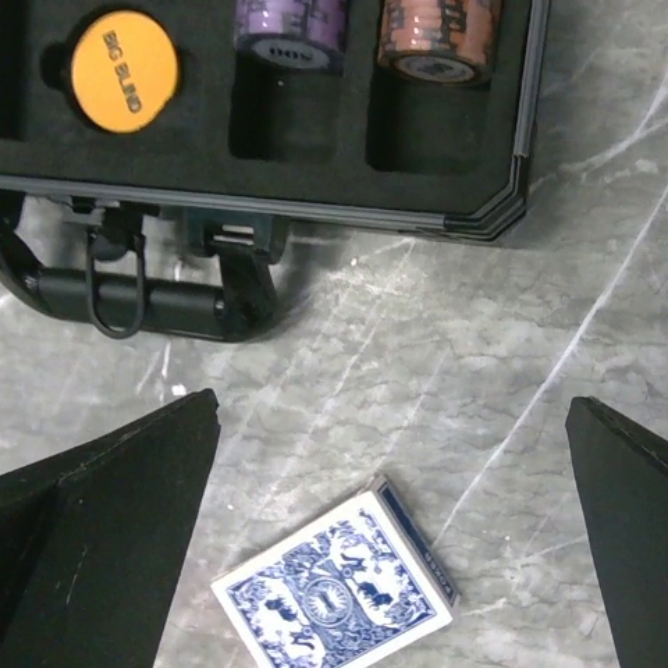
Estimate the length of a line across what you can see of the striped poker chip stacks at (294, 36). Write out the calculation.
True span ~ 3.7 cm
Opposite edges: (234, 36), (344, 36)
Span in pixels = 344 - 234 = 110 px
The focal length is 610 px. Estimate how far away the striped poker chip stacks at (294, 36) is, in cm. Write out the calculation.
Depth = focal length * true span / span in pixels = 610 * 3.7 / 110 = 20.5 cm
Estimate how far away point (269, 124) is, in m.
0.237
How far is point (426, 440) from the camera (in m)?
0.268
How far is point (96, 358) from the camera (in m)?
0.295
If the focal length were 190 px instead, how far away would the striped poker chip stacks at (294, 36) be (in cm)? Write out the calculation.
Depth = focal length * true span / span in pixels = 190 * 3.7 / 110 = 6.4 cm
